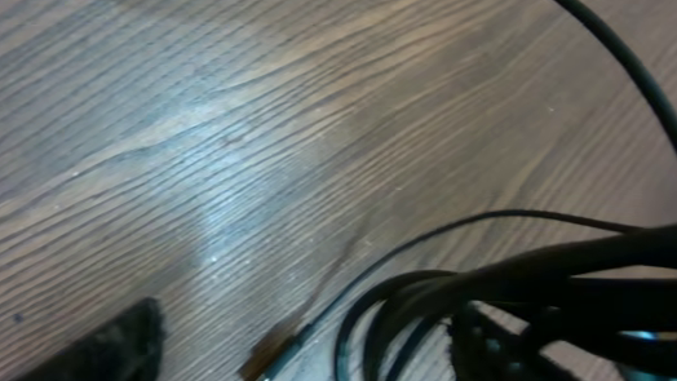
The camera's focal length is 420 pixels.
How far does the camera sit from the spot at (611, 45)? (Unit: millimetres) It's about 381 millimetres away.
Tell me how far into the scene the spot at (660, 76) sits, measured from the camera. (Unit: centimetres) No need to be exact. The camera is 40 centimetres from the spot at (660, 76).
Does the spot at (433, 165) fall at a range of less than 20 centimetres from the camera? No.
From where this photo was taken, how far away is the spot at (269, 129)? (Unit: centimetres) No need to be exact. Its depth is about 26 centimetres.
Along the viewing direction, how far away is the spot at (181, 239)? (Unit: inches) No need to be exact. Maybe 9 inches.
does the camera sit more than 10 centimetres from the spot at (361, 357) Yes.
